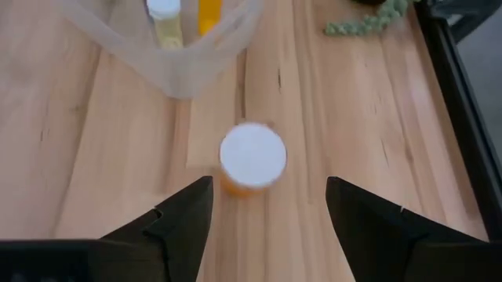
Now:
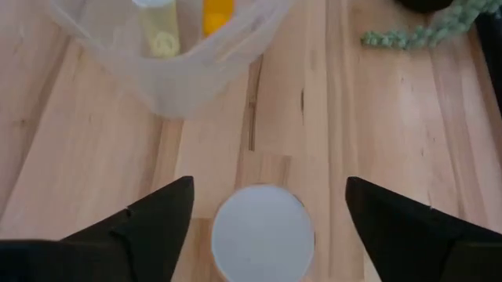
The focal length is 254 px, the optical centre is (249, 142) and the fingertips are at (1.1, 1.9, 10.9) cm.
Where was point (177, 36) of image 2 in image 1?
[181, 38]
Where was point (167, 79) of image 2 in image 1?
[181, 65]
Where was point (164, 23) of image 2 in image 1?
[172, 29]
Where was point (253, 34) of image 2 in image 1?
[236, 30]
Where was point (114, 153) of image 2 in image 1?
[143, 127]
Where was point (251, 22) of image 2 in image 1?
[234, 21]
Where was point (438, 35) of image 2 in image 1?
[380, 21]
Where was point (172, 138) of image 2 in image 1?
[184, 113]
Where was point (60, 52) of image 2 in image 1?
[95, 58]
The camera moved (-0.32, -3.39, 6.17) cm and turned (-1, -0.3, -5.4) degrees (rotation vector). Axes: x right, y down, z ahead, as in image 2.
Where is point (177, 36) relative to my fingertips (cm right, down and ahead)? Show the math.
Match in image 1: (181, 38)
Lens distortion: small
With the camera's turn undone = (181, 38) rotated by (1, 0.3, 5.4) degrees = (192, 27)
Parallax in x = 192 - 177 = 15 px
Pixels from centre = 192 - 249 = -57 px
Depth = (focal length * move right - pixels from centre * move ahead) / parallax = (254 * (-0.32) - (-57) * 6.17) / 15 = (-81.28 - (-351.69)) / 15 = 270.41 / 15 = 18.0 cm
Right of the camera = (x - centre x) * depth / focal length = (177 - 249) * 18.0 / 254 = -5.1 cm
Down from the camera = (y - centre y) * depth / focal length = (36 - 142) * 18.0 / 254 = -7.5 cm
Offset = (right, down, depth) - fingertips = (-5.1, -7.5, 18.0) - (1.1, 1.9, 10.9) = (-6.2, -9.4, 7.1) cm
Would the fingertips close on that exact spot? no
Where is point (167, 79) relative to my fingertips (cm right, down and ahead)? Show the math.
Match in image 1: (181, 65)
Lens distortion: small
With the camera's turn undone = (181, 65) rotated by (1, 0.3, 5.4) degrees = (190, 54)
Parallax in y = 54 - 79 = -25 px
Pixels from centre = 54 - 142 = -88 px
Depth = (focal length * move down - pixels from centre * move ahead) / parallax = (254 * (-3.39) - (-88) * 6.17) / (-25) = (-861.06 - (-542.96)) / (-25) = -318.1 / (-25) = 12.7 cm
Right of the camera = (x - centre x) * depth / focal length = (167 - 249) * 12.7 / 254 = -4.1 cm
Down from the camera = (y - centre y) * depth / focal length = (79 - 142) * 12.7 / 254 = -3.1 cm
Offset = (right, down, depth) - fingertips = (-4.1, -3.1, 12.7) - (1.1, 1.9, 10.9) = (-5.2, -5.0, 1.8) cm
Would the fingertips close on that exact spot? no
